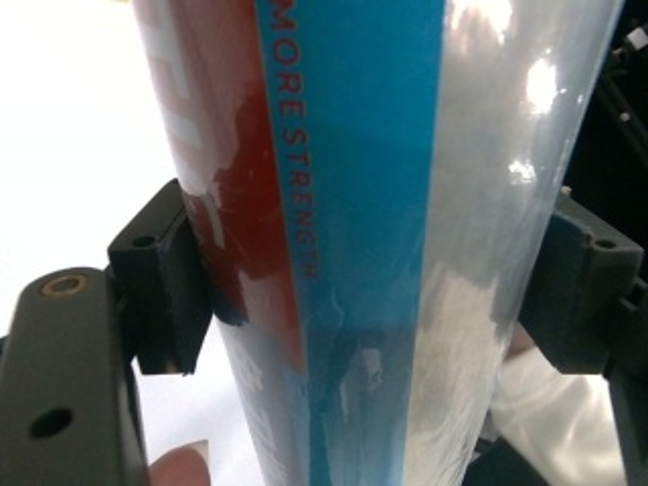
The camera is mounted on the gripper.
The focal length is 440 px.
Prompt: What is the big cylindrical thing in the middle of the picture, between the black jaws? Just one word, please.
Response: Roll

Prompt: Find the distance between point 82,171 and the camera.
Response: 335mm.

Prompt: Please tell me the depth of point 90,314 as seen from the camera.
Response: 67mm.

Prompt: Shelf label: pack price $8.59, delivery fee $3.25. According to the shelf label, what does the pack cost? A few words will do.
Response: The pack costs $8.59

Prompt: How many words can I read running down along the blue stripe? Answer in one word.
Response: Two

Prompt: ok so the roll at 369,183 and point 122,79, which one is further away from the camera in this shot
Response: Point 122,79.

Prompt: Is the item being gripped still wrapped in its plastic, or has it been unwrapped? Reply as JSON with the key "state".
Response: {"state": "wrapped"}

